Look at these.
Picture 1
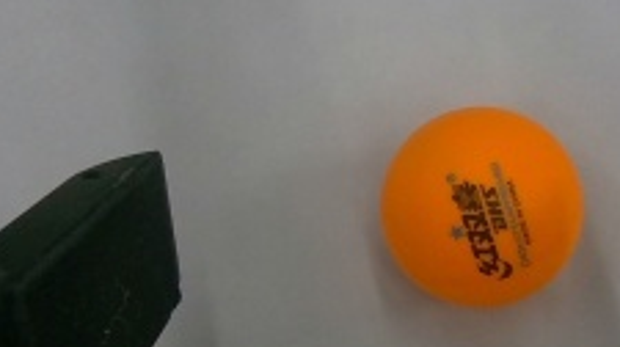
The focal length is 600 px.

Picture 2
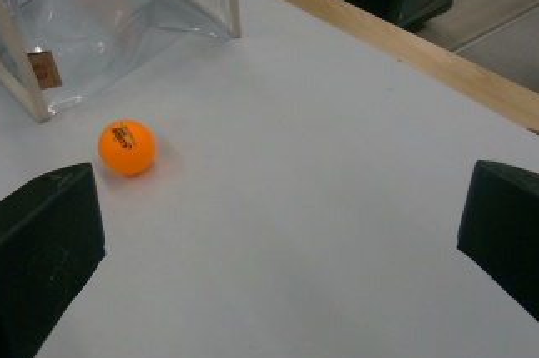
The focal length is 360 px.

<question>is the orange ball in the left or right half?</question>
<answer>left</answer>
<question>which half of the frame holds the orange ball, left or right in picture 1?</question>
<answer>right</answer>
